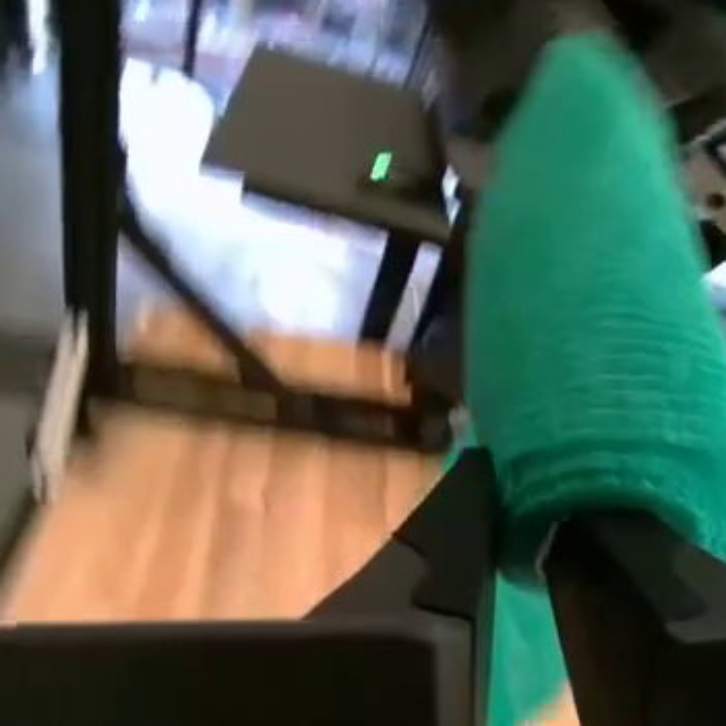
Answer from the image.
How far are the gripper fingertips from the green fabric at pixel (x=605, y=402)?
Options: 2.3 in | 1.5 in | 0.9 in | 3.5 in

0.9 in

